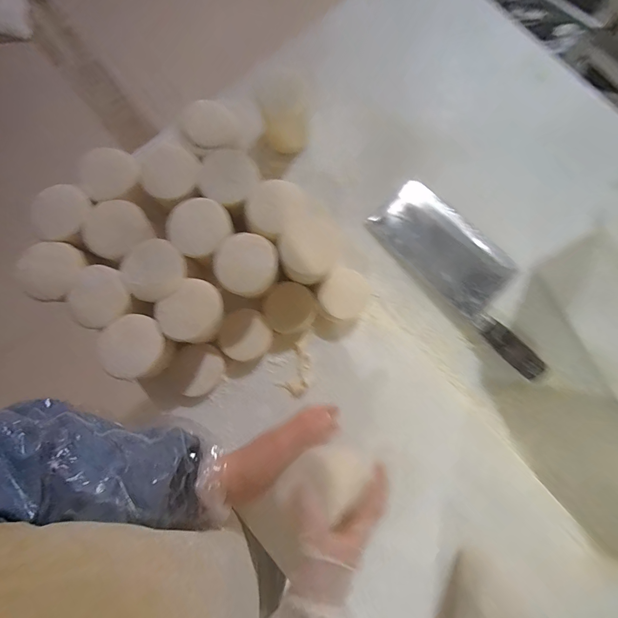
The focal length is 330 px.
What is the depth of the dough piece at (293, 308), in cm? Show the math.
Opposite edges: (261, 307), (319, 307)
Physical span ≈ 7.4 cm
Span in pixels = 319 − 261 = 58 px
Distance from the camera = focal length × physical span ÷ span in pixels = 330 × 7.4 ÷ 58 = 42.1 cm
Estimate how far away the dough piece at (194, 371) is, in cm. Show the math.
Opposite edges: (169, 370), (226, 370)
Physical span ≈ 7.2 cm
Span in pixels = 226 − 169 = 57 px
Distance from the camera = focal length × physical span ÷ span in pixels = 330 × 7.2 ÷ 57 = 41.7 cm
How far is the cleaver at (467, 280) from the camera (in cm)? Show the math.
Opposite edges: (375, 214), (545, 372)
Physical span ≈ 32.0 cm
Span in pixels = √((545 − 375)² + (372 − 214)²) = 232 px
Distance from the camera = focal length × physical span ÷ span in pixels = 330 × 32.0 ÷ 232 = 45.5 cm
